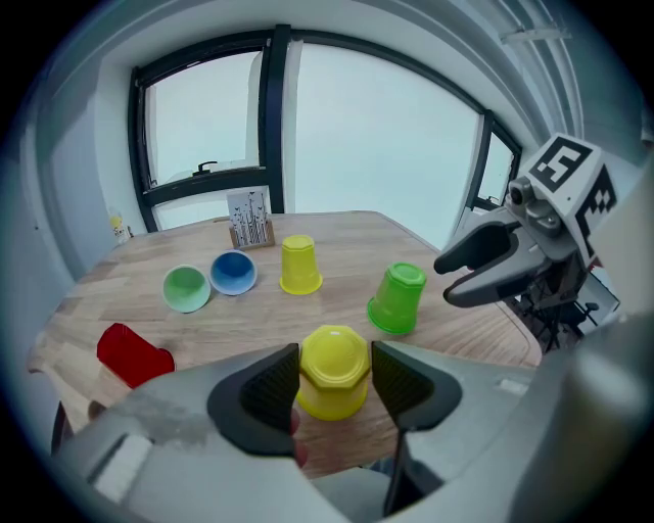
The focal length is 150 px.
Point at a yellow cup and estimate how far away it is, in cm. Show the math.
Position in the image: (300, 277)
Opposite edges: (282, 265), (316, 265)
Size in pixels = 316 - 282 = 34 px
True size ≈ 5.1 cm
Depth = focal length × true size / size in pixels = 150 × 5.1 / 34 = 22.5 cm
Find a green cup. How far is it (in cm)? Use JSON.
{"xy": [393, 305], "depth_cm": 17.3}
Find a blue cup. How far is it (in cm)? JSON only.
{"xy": [232, 275], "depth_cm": 23.6}
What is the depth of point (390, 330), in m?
0.186
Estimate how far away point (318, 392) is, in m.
0.094
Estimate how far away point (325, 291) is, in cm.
25.0
